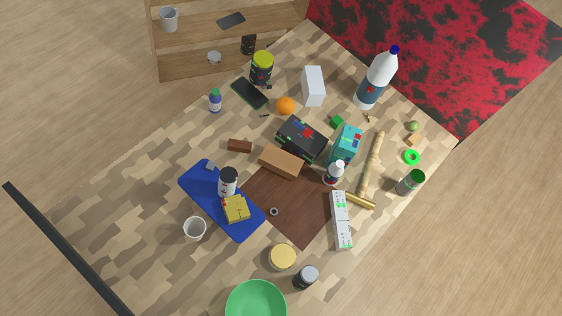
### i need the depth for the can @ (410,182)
Estimated at 1.43 m.

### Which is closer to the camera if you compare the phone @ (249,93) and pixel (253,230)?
Pixel (253,230) is nearer the lens.

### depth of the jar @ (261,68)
The depth is 1.53 m.

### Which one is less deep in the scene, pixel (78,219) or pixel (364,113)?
Pixel (78,219), by the look of it.

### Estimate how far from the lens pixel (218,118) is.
The depth is 1.54 m.

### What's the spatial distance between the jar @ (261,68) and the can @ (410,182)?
0.66 m

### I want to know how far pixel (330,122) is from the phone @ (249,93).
Close to 0.32 m.

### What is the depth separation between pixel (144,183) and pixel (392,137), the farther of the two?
0.24 m farther.

